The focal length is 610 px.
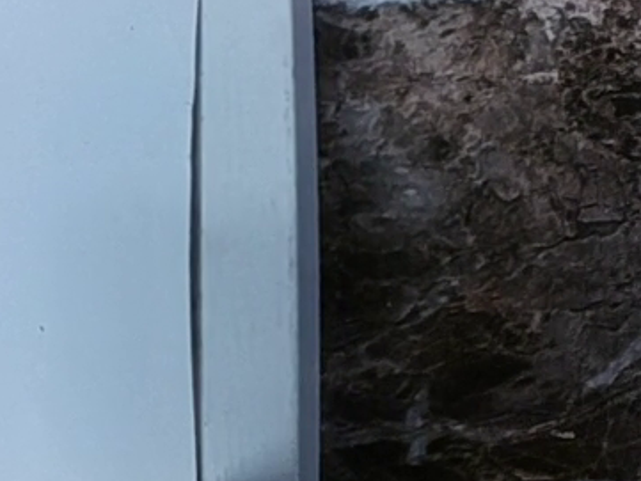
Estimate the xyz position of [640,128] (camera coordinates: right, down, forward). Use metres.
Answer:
(0.053, -0.018, 0.091)

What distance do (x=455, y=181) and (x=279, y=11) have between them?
40 mm

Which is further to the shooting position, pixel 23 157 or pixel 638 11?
pixel 23 157

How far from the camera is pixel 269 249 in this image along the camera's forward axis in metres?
0.093

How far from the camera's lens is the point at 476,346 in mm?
96

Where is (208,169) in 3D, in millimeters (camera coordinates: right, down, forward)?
(-18, -11, 96)

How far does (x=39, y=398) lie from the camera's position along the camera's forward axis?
0.373 feet

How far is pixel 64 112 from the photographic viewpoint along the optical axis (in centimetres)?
11.4

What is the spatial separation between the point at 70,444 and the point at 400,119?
0.293 ft

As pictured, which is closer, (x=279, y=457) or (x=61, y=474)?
(x=279, y=457)

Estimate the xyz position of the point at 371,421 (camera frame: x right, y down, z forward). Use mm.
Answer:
(9, 30, 100)

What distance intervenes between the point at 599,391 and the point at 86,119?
106 mm

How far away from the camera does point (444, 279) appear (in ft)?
0.321

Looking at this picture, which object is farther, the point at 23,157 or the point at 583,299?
the point at 23,157

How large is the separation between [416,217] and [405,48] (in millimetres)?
29

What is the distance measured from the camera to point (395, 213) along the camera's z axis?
3.94 inches

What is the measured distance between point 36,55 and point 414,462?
11.0 cm

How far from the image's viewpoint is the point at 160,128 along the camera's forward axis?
4.19 inches

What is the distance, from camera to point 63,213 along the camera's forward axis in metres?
0.113

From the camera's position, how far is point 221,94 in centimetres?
9.6
